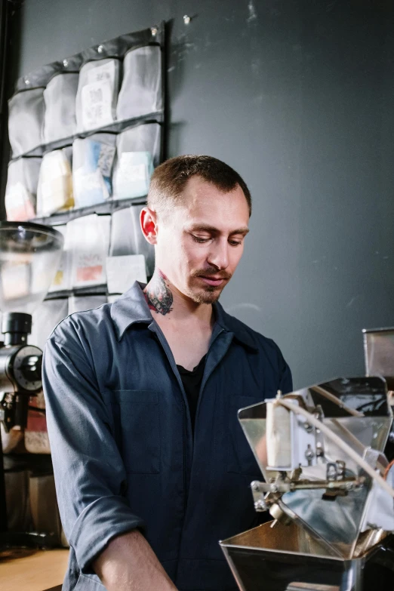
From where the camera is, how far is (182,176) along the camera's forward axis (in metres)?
1.55

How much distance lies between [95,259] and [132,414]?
3.90 feet

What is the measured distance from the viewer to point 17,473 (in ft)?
7.27

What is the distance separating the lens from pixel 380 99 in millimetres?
1832

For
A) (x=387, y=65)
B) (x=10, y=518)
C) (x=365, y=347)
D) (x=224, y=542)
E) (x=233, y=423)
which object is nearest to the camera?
(x=224, y=542)

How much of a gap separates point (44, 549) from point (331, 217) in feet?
4.95

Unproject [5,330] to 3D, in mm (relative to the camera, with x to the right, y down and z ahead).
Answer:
(-740, 137, 2260)

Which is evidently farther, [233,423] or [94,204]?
[94,204]

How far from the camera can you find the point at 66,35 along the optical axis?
9.22 ft

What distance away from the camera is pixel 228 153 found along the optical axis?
216 cm

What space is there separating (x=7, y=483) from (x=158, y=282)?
113cm

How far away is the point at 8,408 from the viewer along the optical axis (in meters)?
2.10

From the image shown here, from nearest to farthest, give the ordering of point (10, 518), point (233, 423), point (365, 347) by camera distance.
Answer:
point (365, 347)
point (233, 423)
point (10, 518)

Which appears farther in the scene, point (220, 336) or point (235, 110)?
point (235, 110)

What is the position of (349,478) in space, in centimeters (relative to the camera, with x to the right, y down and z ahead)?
(23, 28, 88)

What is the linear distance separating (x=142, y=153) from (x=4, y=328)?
2.90 feet

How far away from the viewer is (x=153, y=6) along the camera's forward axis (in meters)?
2.47

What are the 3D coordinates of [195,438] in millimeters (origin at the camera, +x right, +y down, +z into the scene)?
(-5, 347, 1413)

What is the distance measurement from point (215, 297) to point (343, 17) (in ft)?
3.63

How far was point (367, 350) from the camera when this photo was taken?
1.15m

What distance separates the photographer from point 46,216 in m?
2.67

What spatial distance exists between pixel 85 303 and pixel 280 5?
1362 millimetres

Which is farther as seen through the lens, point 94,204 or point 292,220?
point 94,204
